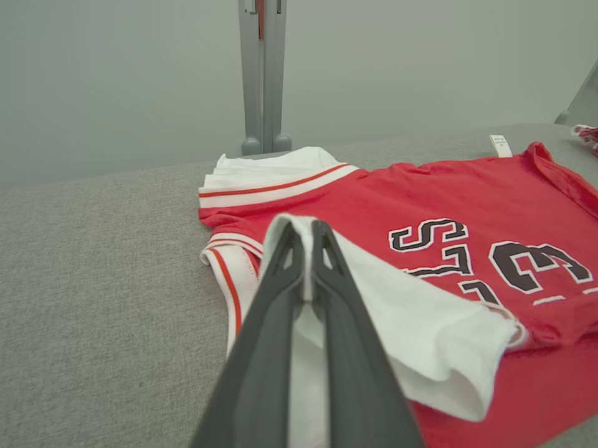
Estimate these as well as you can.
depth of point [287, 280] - 7.8 centimetres
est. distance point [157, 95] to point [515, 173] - 54.9 centimetres
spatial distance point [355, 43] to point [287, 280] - 62.4 centimetres
